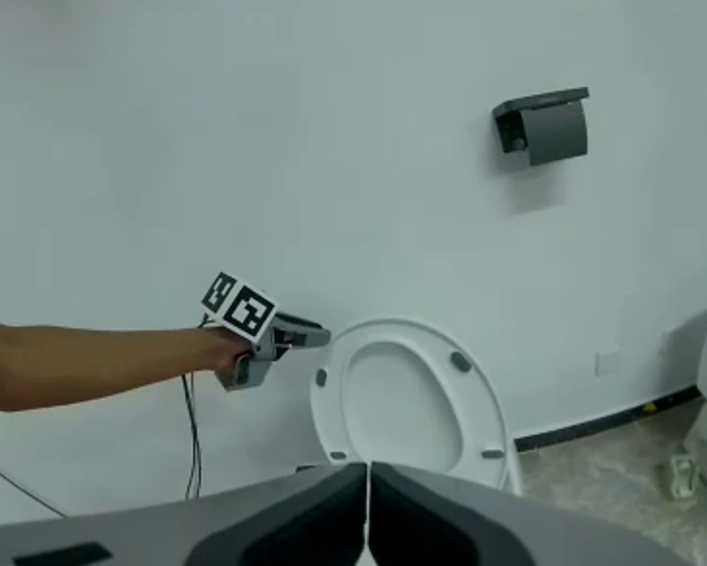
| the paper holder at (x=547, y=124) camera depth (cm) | 46 |
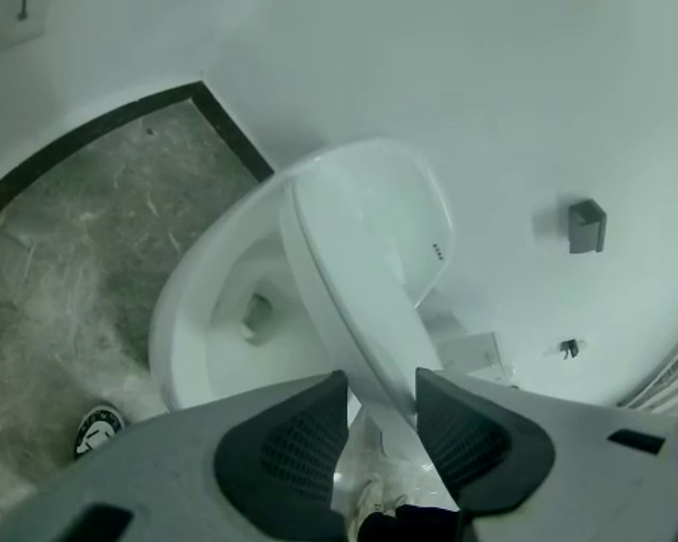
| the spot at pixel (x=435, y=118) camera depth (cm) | 53 |
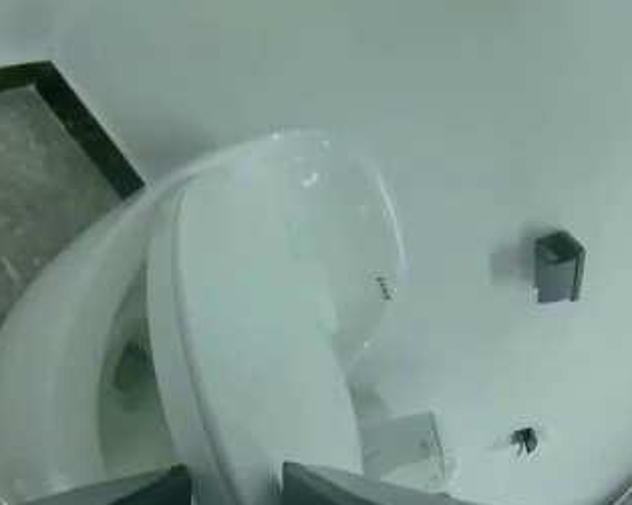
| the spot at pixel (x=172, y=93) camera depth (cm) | 65 |
